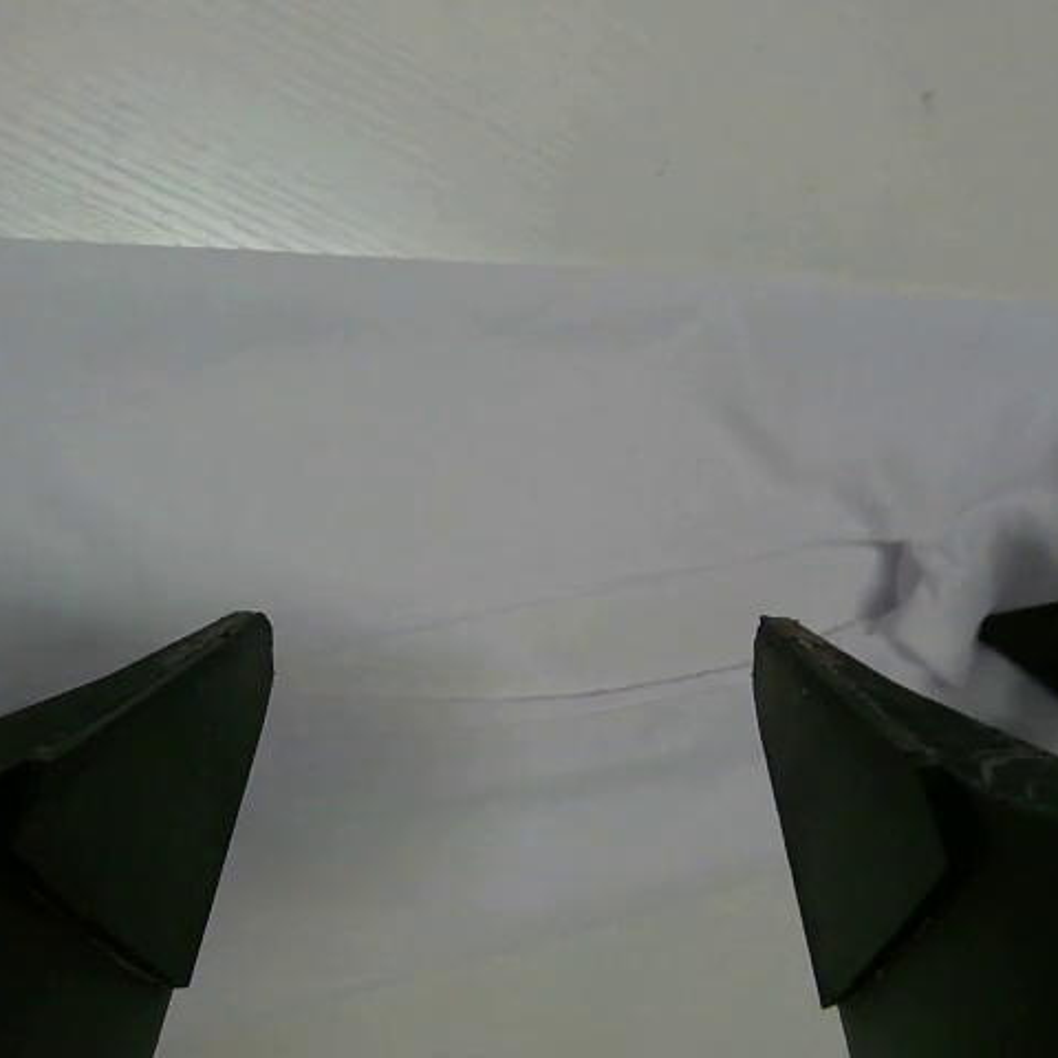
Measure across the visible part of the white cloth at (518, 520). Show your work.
Actual span: about 23.2 cm
Edge pixels: (497, 945), (531, 267)
Span in pixels = sqrt((531 - 497)^2 + (945 - 267)^2) = 679 px
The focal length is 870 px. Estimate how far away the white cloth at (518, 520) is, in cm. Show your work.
Depth = focal length * actual span / span in pixels = 870 * 23.2 / 679 = 29.7 cm
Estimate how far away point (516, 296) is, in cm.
28.2
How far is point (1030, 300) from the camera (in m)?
0.398
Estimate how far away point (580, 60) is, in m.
0.284
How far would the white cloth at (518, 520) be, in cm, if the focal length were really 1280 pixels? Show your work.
Depth = focal length * actual span / span in pixels = 1280 * 23.2 / 679 = 43.7 cm
